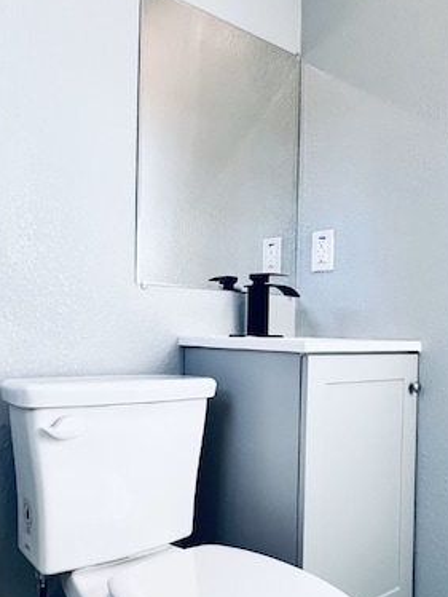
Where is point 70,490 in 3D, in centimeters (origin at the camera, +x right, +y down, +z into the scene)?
(-30, 37, 110)

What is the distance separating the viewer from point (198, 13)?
5.45 ft

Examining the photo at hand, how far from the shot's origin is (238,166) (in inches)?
69.1

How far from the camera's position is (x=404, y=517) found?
1.53m

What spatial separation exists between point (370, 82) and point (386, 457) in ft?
3.43

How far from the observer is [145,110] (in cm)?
153

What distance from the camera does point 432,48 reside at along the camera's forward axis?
5.31 ft

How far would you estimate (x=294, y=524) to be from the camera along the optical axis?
4.20ft

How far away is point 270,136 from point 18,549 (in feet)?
4.40

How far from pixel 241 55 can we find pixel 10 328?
1061mm

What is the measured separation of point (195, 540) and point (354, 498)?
1.48ft

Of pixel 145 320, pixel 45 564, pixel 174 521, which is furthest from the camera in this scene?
pixel 145 320

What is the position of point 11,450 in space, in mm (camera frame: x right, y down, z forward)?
(-469, 337, 1257)

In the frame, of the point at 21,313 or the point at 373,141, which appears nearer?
the point at 21,313

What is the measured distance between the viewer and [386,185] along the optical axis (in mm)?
1689

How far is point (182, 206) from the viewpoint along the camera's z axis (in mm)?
1605

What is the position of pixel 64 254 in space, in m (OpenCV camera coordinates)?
(-0.37, -0.10, 1.36)

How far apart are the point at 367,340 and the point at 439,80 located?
2.30 ft

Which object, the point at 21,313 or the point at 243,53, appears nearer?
the point at 21,313

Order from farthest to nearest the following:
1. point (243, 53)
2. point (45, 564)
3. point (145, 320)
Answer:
1. point (243, 53)
2. point (145, 320)
3. point (45, 564)

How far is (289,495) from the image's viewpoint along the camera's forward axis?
1297 mm

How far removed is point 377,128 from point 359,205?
215 mm
